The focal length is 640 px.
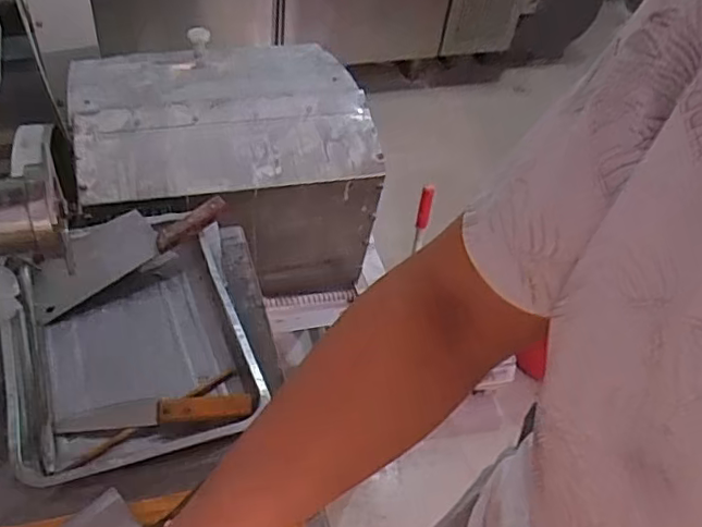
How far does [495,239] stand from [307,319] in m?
1.022

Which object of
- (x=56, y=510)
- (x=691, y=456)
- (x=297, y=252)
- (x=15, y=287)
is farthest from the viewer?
(x=297, y=252)

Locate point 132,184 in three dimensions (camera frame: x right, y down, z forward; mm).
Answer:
(-364, -129, 1039)

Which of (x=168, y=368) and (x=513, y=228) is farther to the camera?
(x=168, y=368)

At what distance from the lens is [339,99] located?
124.0 centimetres

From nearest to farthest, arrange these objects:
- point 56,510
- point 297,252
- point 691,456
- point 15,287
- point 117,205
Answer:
point 691,456
point 56,510
point 15,287
point 117,205
point 297,252

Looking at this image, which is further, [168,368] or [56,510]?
[168,368]

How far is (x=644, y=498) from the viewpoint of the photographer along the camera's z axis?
29.0cm

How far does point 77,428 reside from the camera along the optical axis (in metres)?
0.700

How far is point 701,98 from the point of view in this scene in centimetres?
23.1

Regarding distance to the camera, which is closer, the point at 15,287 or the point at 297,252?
the point at 15,287

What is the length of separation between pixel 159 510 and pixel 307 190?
0.675m

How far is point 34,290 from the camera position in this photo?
82.1 cm

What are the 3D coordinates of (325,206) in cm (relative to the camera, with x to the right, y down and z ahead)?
(-5.2, -10.3, 121.4)

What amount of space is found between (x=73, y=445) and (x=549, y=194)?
0.612 meters

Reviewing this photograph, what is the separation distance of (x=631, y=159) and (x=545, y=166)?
1.57 inches

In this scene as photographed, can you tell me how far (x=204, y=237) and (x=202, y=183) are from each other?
167mm

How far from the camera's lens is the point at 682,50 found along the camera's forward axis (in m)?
0.248

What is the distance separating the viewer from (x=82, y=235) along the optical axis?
3.035ft

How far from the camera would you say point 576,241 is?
29.2 centimetres

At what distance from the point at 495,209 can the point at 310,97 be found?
948 millimetres

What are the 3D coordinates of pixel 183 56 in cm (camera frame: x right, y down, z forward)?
(-34.8, -42.0, 132.6)

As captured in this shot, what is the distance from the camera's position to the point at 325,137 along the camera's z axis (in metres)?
1.179
